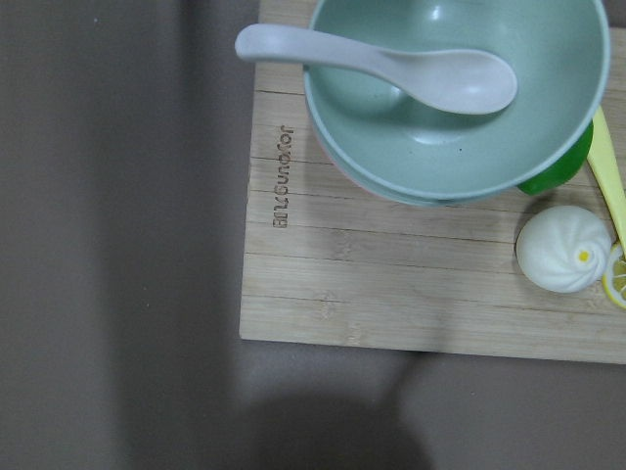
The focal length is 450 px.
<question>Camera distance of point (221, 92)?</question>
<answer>31.7 cm</answer>
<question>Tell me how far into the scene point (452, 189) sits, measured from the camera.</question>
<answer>22.5 cm</answer>
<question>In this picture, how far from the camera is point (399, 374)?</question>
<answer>34.7 cm</answer>
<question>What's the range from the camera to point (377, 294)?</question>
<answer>32.7 cm</answer>
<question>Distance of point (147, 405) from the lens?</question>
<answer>34.7 cm</answer>
